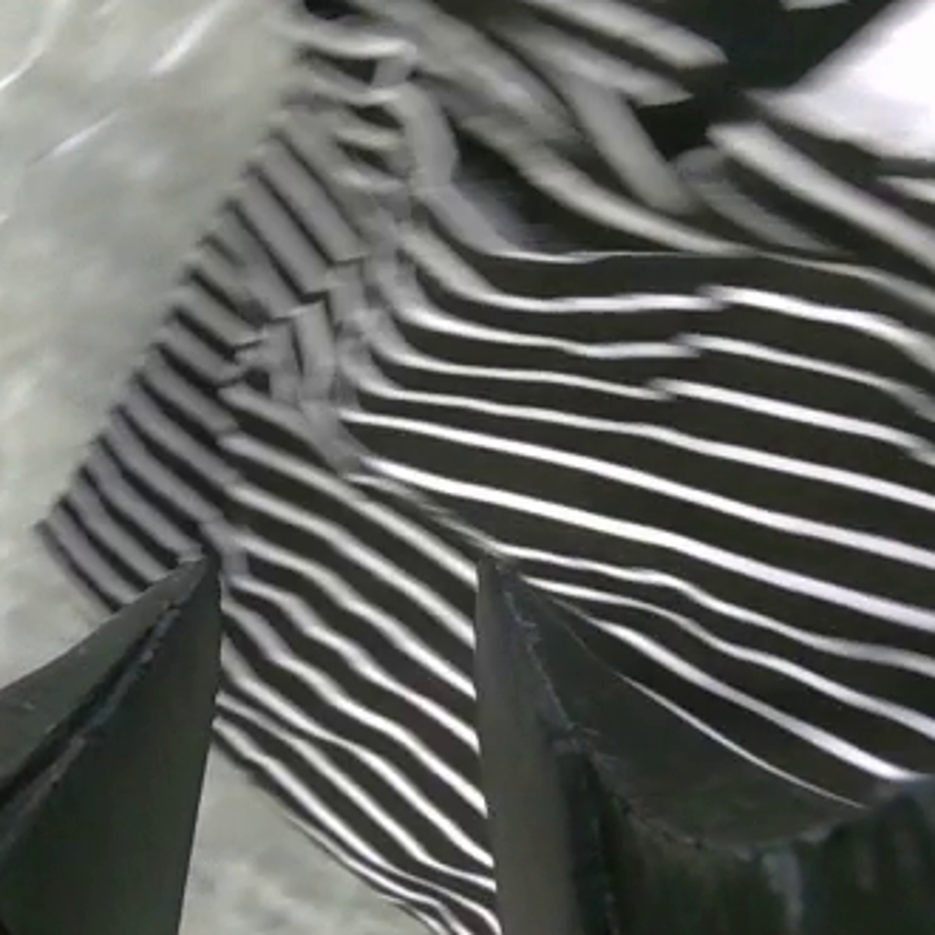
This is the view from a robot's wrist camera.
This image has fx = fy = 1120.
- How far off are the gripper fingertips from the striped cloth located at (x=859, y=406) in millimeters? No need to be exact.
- 112 millimetres
